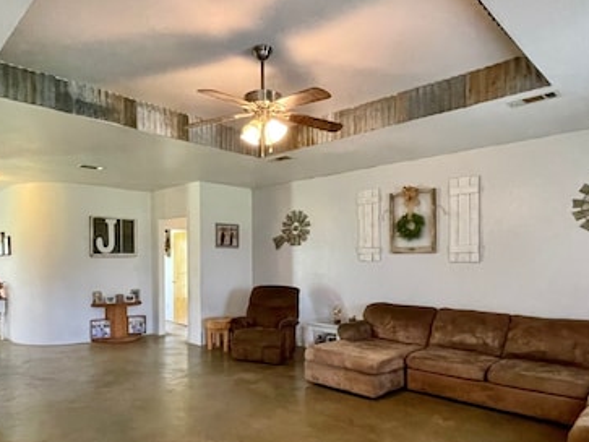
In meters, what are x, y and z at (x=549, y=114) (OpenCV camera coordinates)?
(2.18, -0.89, 4.11)

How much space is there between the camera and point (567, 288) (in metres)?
4.64

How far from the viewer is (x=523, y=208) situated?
16.2 feet

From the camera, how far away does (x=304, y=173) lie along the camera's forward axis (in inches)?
256

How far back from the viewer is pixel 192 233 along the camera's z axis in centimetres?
703

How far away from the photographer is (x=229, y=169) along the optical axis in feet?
20.2

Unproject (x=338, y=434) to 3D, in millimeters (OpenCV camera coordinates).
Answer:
(335, 1684, 3388)

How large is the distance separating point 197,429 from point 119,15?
3004 mm

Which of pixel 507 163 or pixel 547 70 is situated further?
pixel 507 163

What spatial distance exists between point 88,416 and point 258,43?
3.34m

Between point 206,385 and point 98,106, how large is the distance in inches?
117

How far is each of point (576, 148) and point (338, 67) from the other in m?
2.69

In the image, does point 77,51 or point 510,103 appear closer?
point 77,51

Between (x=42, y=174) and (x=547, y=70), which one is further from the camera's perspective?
(x=42, y=174)

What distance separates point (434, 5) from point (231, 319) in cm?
508

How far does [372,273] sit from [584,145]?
8.93 ft

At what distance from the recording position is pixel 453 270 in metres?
5.38

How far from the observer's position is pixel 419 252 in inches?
223

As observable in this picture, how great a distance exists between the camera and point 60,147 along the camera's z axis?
15.4 ft

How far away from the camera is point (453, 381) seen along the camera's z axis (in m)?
4.29

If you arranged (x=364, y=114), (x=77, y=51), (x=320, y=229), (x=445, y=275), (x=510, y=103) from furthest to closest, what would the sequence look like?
(x=320, y=229) → (x=445, y=275) → (x=364, y=114) → (x=510, y=103) → (x=77, y=51)

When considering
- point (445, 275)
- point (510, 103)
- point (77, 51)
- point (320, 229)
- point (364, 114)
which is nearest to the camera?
point (77, 51)

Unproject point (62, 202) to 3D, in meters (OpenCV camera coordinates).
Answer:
(-3.79, -0.28, 7.00)
